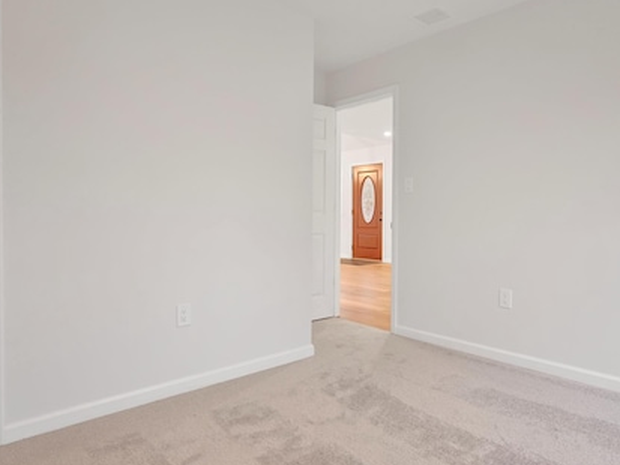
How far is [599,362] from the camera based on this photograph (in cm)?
250

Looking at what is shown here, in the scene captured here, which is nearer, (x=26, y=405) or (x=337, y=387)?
(x=26, y=405)

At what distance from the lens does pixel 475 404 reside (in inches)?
91.3

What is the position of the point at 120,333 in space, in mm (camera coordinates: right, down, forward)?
(-966, 521, 2373)

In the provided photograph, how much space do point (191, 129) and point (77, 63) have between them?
0.62 meters

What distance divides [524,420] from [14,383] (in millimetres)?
2396

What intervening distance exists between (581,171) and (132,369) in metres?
2.82

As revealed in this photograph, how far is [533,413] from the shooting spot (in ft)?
7.19

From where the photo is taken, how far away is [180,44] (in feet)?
8.21

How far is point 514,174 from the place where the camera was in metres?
2.89

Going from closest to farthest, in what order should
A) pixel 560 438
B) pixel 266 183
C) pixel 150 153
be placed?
pixel 560 438 < pixel 150 153 < pixel 266 183

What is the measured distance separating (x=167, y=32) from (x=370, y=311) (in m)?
3.20

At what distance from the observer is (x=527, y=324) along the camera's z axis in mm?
2832

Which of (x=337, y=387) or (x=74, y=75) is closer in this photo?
(x=74, y=75)

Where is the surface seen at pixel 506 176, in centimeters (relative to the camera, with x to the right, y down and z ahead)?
(138, -39, 293)

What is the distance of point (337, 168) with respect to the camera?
4.31 metres

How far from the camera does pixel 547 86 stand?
8.81 feet

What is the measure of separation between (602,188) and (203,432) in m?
2.55

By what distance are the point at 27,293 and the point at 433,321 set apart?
266 cm

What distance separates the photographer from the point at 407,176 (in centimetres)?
362

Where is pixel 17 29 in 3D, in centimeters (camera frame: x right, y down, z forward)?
(-128, -90, 203)

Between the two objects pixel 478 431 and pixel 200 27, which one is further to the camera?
pixel 200 27

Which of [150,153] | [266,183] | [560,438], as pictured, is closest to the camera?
[560,438]
